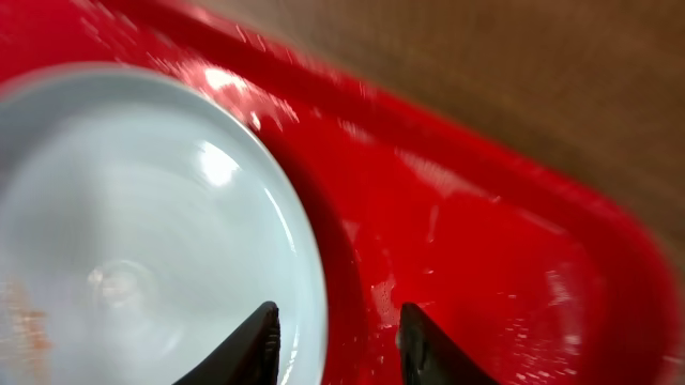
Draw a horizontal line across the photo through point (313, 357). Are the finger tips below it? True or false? false
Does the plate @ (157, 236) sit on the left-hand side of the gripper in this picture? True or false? true
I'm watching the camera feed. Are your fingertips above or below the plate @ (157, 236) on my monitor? below
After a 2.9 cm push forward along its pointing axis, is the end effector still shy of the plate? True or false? true
